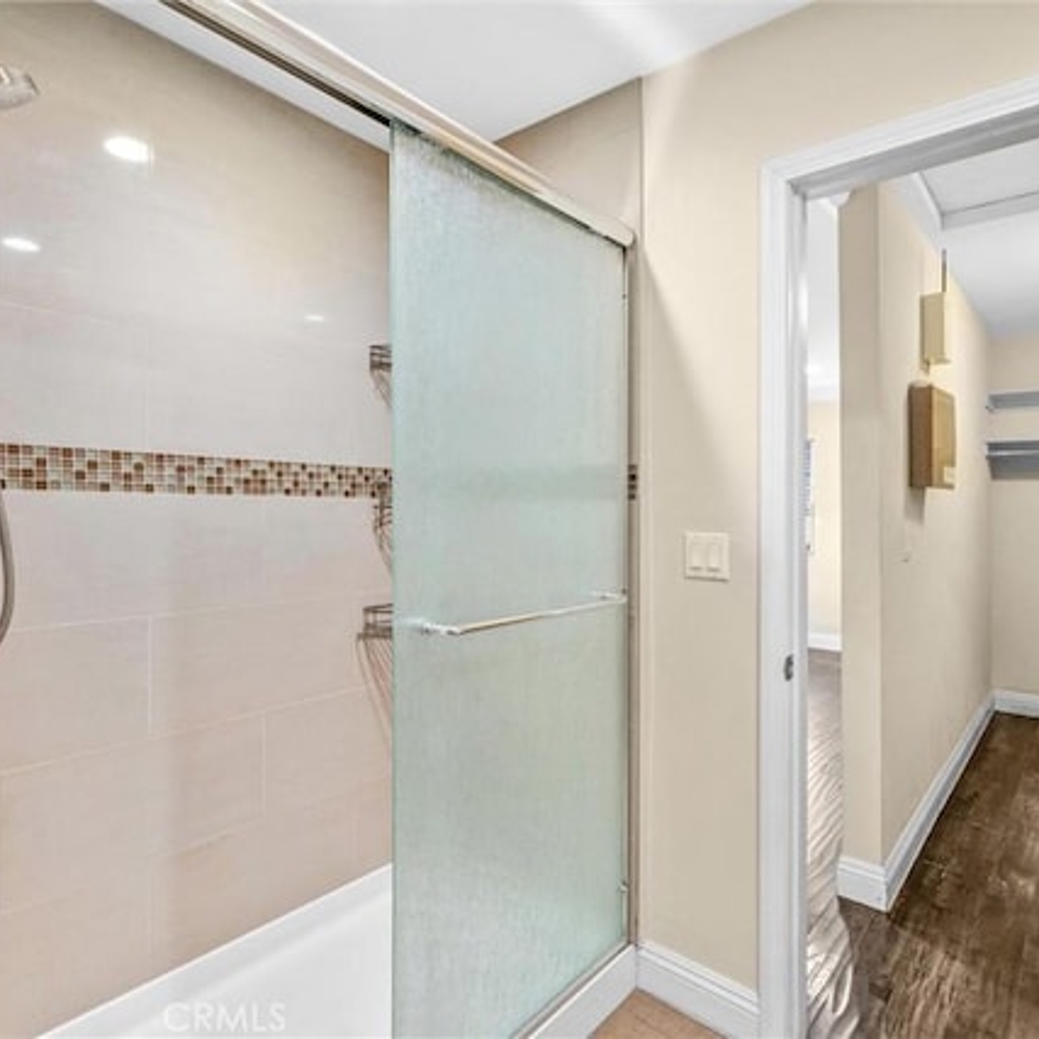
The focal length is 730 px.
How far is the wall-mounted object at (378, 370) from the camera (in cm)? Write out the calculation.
Edge pixels: (387, 343), (387, 405)
Physical span ~ 20.0 cm
Apparent span = 405 - 343 = 62 px
Depth = focal length * physical span / apparent span = 730 * 20.0 / 62 = 235.5 cm
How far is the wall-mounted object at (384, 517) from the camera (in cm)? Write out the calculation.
Edge pixels: (387, 477), (387, 569)
Physical span ~ 29.8 cm
Apparent span = 569 - 477 = 92 px
Depth = focal length * physical span / apparent span = 730 * 29.8 / 92 = 236.5 cm
